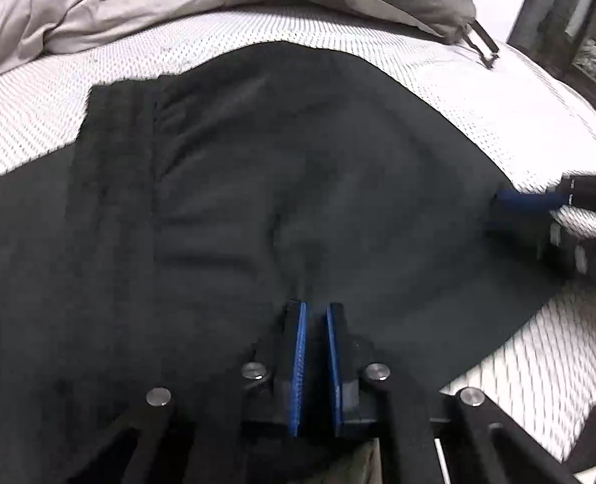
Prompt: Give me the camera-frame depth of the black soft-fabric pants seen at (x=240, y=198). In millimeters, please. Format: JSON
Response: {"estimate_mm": 142}

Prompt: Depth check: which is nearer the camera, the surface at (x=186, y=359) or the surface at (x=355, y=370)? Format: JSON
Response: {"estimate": "surface at (x=355, y=370)"}

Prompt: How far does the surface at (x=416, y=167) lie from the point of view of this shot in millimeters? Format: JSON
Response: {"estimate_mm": 178}

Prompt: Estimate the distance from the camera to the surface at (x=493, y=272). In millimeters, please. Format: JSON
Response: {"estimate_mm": 146}

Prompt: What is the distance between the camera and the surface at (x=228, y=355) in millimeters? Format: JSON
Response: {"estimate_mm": 104}

